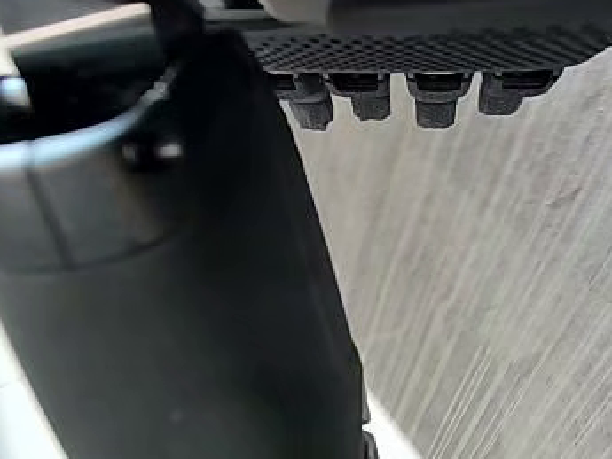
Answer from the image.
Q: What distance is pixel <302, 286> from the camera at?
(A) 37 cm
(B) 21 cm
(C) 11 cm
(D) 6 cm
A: (D)
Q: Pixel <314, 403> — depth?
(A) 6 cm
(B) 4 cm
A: (A)
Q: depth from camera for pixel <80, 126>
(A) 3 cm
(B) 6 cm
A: (B)
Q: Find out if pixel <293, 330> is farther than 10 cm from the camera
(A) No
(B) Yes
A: (A)
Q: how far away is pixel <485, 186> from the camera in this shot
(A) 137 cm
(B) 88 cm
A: (B)
